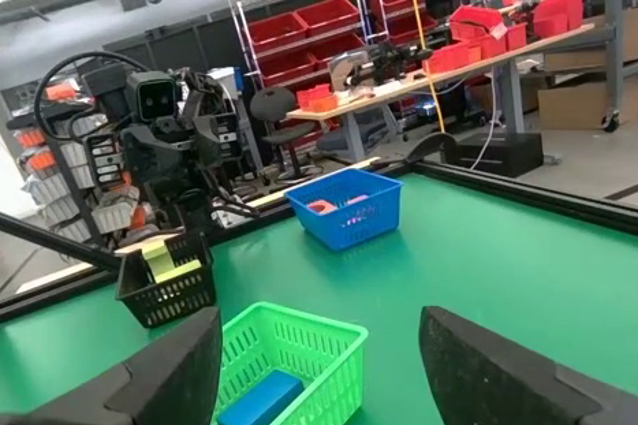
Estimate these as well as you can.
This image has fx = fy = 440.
In the wrist camera image, what side-to-side and up-down translation aligns the tool tip with the blue block near [245, 418]?
Answer:
0.031 m left, then 0.149 m down
Sideways, where's the black bin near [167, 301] compared to the fingertips?
Answer:
0.129 m left
